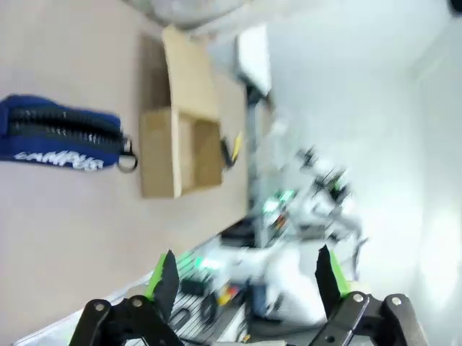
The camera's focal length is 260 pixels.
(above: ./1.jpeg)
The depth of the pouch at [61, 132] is twenty-seven centimetres.
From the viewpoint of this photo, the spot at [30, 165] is thirty centimetres away.
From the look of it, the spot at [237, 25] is sixty-six centimetres from the camera.
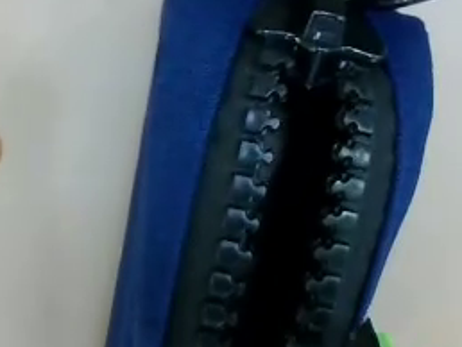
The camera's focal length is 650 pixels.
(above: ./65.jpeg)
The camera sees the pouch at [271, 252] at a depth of sixteen centimetres.
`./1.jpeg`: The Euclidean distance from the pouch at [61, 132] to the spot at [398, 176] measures three hundred sixty-three centimetres.
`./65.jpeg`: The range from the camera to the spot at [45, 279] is twenty-five centimetres.
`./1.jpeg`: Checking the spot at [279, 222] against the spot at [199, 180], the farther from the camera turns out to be the spot at [279, 222].
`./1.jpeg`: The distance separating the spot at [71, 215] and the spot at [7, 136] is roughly twenty centimetres.
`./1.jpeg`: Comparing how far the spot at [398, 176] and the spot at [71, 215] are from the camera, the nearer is the spot at [71, 215].
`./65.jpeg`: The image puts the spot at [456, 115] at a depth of twenty-five centimetres.
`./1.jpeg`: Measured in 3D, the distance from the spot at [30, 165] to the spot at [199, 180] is fifty-one centimetres.
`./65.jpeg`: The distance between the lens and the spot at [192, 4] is sixteen centimetres.
